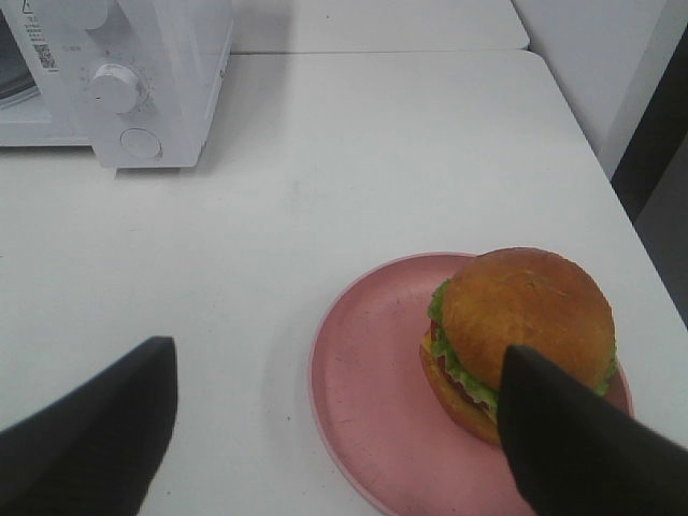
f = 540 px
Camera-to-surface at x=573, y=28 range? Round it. Somewhere near 0.61 m.
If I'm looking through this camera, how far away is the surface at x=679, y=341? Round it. Maybe 0.39 m.
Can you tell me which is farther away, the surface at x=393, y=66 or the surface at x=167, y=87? Probably the surface at x=393, y=66.
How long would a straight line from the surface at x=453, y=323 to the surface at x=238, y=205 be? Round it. About 0.26 m, straight-line.
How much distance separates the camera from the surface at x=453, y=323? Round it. Maybe 0.31 m.
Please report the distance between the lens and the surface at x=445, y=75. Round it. Somewhere near 0.64 m.
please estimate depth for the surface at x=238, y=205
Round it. Estimated at 0.50 m.
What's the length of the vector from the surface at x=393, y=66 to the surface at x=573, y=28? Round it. Close to 0.21 m.
